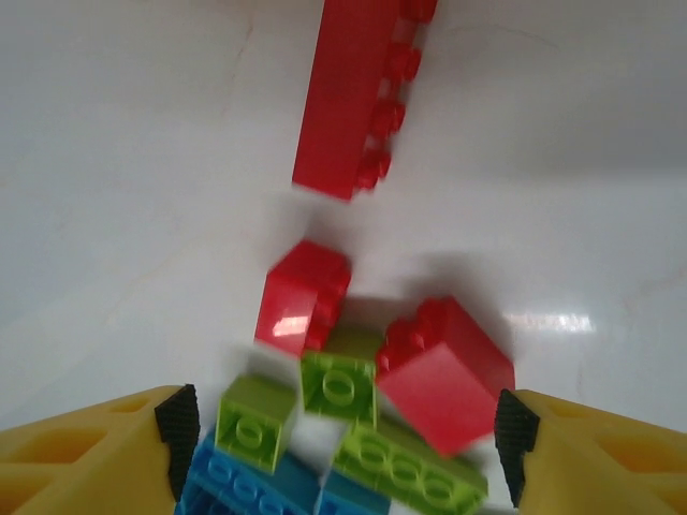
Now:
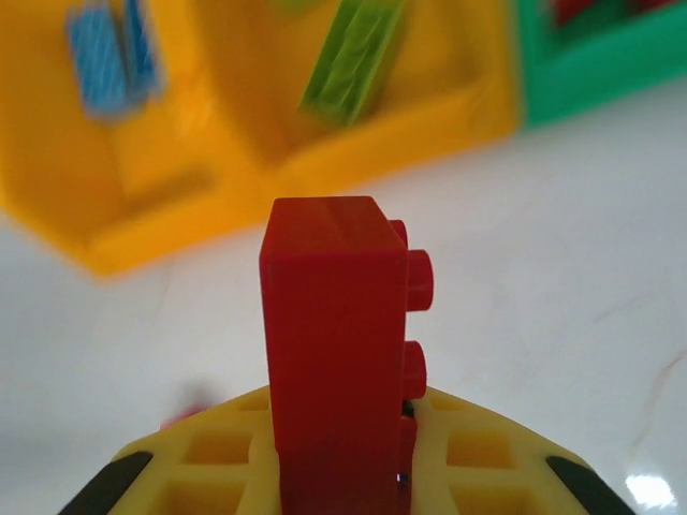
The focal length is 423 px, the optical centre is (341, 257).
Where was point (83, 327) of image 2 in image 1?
[104, 109]
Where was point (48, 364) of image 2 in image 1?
[61, 167]
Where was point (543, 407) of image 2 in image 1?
out of view
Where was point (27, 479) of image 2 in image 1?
[68, 315]
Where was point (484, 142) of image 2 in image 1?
out of view
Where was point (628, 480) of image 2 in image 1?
out of view
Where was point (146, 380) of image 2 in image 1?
[221, 196]
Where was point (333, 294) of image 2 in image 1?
moved
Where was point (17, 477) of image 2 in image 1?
[55, 313]
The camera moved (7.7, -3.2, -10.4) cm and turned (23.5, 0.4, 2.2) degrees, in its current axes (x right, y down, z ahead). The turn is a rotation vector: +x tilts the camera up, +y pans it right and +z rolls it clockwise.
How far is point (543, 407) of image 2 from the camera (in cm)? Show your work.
In image 1: out of view, so can't triangulate
Depth by eye: about 20.5 cm
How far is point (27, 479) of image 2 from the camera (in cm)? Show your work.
In image 1: (68, 315)
Lens distortion: small
Corrected for the turn = (68, 315) rotated by (-23.5, -0.4, -2.2) degrees = (24, 529)
Parallax in y = 529 - 479 = 50 px
Pixels from centre = 529 - 257 = 272 px
Depth = (focal length * move down - pixels from centre * move ahead) / parallax = (423 * (-3.2) - 272 * (-10.4)) / 50 = (-1353.6 - (-2828.8)) / 50 = 1475.2 / 50 = 29.5 cm
